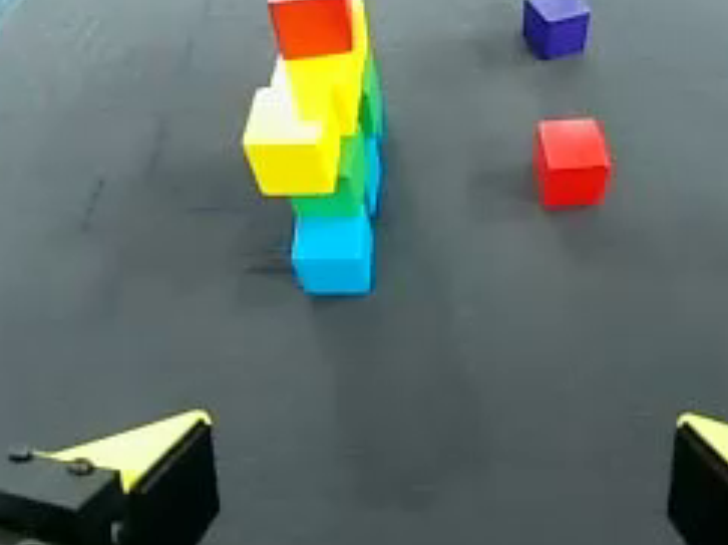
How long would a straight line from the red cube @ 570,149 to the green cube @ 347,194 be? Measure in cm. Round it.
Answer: 11
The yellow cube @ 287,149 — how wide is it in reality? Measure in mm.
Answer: 35
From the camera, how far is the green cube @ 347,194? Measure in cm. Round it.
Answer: 26
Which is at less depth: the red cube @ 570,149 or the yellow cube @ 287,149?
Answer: yellow cube
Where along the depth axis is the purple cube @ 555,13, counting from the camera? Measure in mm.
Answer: 360
